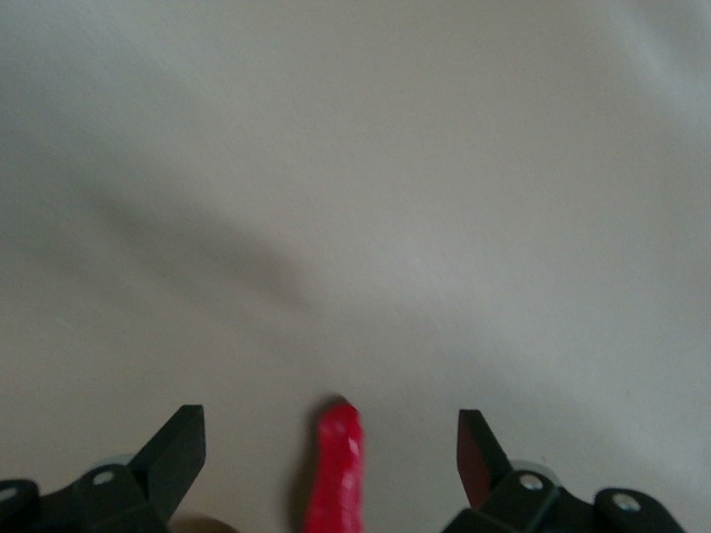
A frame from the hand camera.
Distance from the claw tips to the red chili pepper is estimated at 5.0 inches.
